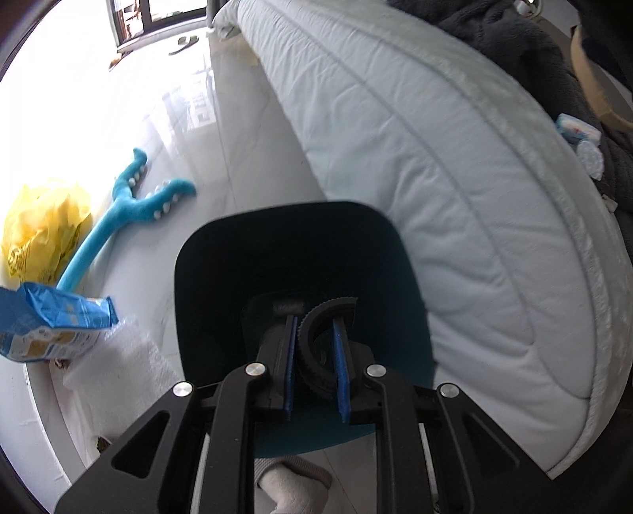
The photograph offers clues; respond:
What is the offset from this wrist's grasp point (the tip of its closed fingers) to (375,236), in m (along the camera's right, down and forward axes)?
(0.062, -0.061, 0.112)

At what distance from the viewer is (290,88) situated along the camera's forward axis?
32.4cm

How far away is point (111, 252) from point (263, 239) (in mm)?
500

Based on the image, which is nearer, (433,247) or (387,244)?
(433,247)

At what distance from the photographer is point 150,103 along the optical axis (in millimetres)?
626

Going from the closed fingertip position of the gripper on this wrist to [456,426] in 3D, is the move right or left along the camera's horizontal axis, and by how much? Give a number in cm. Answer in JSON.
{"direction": "right", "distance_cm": 3.9}

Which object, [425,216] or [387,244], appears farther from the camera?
[387,244]

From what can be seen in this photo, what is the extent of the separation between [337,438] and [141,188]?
69.0cm

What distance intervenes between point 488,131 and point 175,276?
0.27 meters

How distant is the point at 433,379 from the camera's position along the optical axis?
19.3 centimetres

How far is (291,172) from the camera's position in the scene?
583mm

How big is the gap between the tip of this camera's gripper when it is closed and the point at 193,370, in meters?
0.13

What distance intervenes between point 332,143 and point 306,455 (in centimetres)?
55.6

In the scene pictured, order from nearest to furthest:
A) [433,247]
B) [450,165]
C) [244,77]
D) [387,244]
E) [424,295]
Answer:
[450,165] → [433,247] → [424,295] → [387,244] → [244,77]

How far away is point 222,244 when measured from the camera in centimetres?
21.7

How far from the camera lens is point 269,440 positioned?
164mm

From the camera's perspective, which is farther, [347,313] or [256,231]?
[256,231]

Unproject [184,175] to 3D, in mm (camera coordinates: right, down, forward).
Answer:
(-339, -227, 542)

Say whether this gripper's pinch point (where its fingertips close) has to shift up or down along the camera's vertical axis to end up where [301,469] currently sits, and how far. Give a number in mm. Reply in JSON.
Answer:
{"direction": "down", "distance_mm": 397}

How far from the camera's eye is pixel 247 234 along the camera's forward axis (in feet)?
0.73

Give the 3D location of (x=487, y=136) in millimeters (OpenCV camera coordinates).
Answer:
(120, -88, 120)

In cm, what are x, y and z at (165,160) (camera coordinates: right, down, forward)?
(-42.3, -28.9, 55.0)

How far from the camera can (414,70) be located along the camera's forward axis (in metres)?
0.15

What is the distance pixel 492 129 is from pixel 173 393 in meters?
0.22

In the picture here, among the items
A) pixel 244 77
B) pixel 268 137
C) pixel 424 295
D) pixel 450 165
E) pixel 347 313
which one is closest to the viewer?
pixel 347 313

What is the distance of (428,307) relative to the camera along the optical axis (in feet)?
0.68

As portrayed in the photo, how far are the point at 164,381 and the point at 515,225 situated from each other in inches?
22.76
